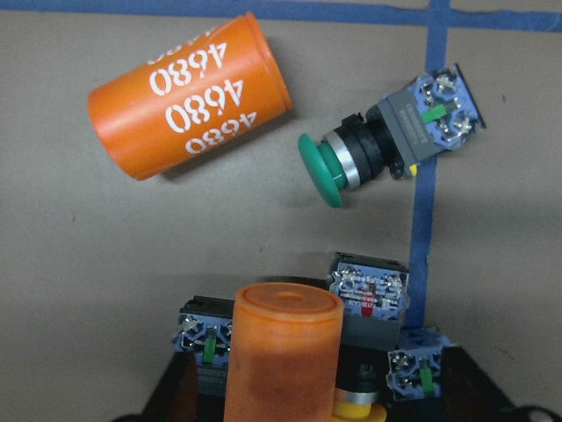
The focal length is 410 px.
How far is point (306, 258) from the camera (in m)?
0.217
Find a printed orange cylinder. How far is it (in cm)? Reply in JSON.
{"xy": [215, 87], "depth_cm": 16.6}
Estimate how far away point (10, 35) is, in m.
0.213
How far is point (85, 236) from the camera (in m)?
0.220
